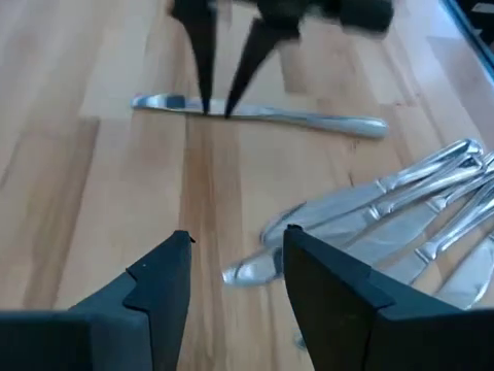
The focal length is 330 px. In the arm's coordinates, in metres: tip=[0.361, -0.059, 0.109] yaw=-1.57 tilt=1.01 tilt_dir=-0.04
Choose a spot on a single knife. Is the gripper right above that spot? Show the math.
Single knife: pixel (291, 116)
Spot straight below the gripper: (215, 335)
Error right in the picture ≈ 0.069 m
Error up in the picture ≈ 0.184 m
Picture right, in the arm's axes = (cos(yaw), sin(yaw)) = (cos(-1.57), sin(-1.57)) = (0.001, -1.000)
Picture up, in the arm's axes = (-sin(yaw), cos(yaw)) = (1.000, 0.001)
Move = error right × picture right + error up × picture up = 0.069 × (0.001, -1.000) + 0.184 × (1.000, 0.001) = (0.184, -0.069) m
Goal = tip + move = (0.361, -0.059) + (0.184, -0.069) = (0.545, -0.128) m
Length of the move = √(0.184² + (-0.069)²) = 0.197 m
Lined up (within 0.02 m)? 0.197 ≥ 0.02, so no
